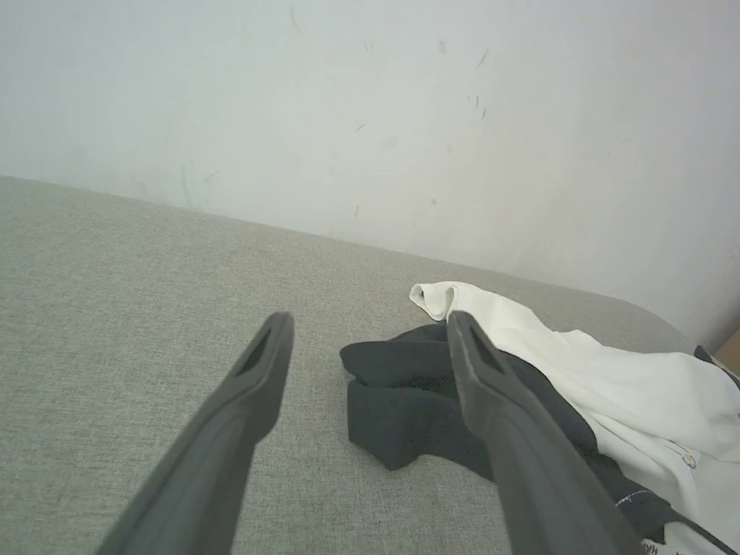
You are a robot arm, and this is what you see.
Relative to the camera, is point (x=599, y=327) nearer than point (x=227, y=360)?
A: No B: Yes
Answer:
A
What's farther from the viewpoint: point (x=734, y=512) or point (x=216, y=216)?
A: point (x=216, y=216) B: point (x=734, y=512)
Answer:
A
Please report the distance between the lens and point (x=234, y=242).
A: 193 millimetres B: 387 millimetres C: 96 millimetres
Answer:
B
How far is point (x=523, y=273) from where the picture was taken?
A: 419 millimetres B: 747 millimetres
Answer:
B
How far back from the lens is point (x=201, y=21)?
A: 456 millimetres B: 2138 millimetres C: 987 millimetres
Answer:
A
